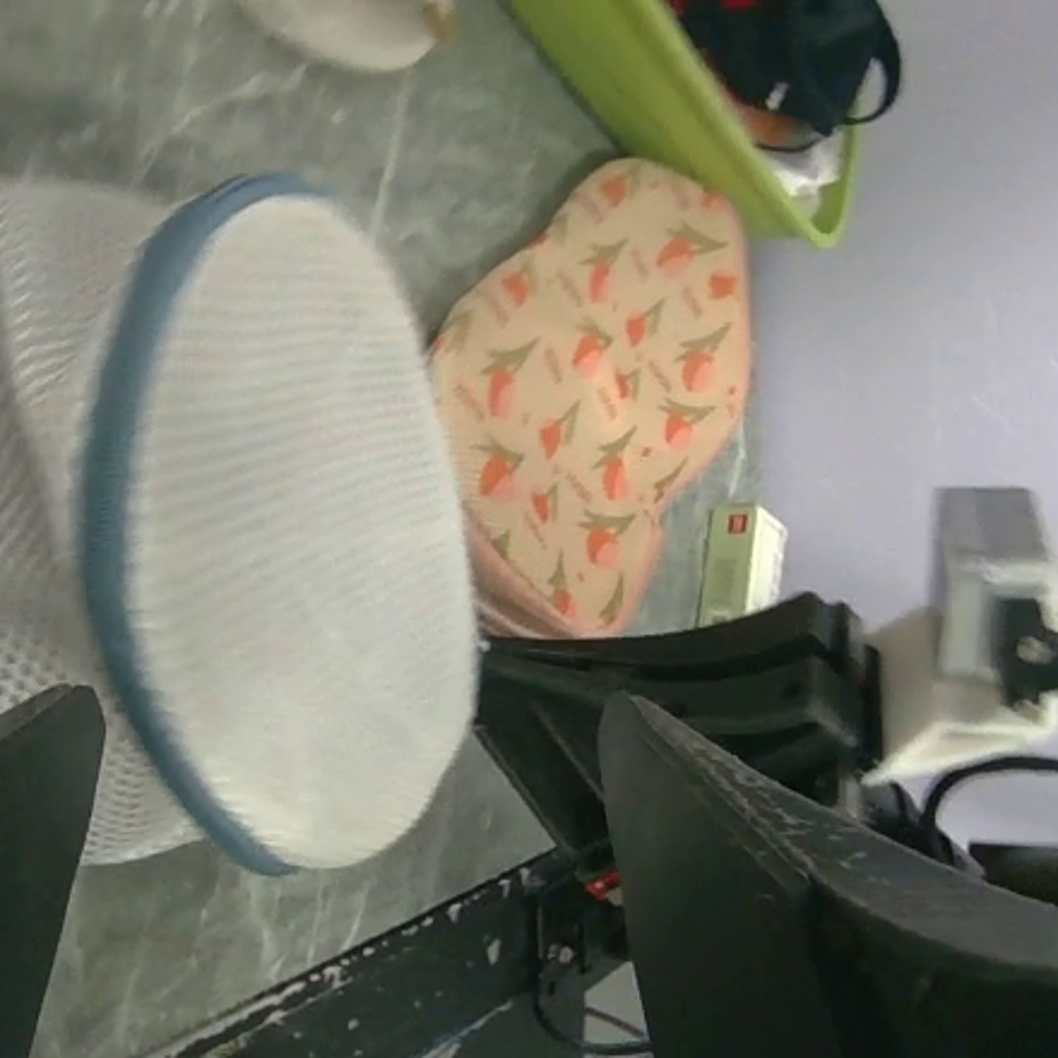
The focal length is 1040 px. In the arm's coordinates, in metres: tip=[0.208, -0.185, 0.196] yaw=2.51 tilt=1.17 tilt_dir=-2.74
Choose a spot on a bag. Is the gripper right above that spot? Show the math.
Bag: pixel (73, 482)
Where the gripper would land: (122, 684)
Error right in the picture ≈ -0.004 m
Error up in the picture ≈ 0.036 m
Picture right, in the arm's axes = (cos(yaw), sin(yaw)) = (cos(2.51), sin(2.51)) = (-0.807, 0.590)
Picture up, in the arm's axes = (-sin(yaw), cos(yaw)) = (-0.590, -0.807)
Move = error right × picture right + error up × picture up = -0.004 × (-0.807, 0.590) + 0.036 × (-0.590, -0.807) = (-0.018, -0.031) m
Target = tip + move = (0.208, -0.185) + (-0.018, -0.031) = (0.190, -0.216) m
Distance to move = √((-0.018)² + (-0.031)²) = 0.036 m
Lined up (within 0.02 m)? 0.036 ≥ 0.02, so no
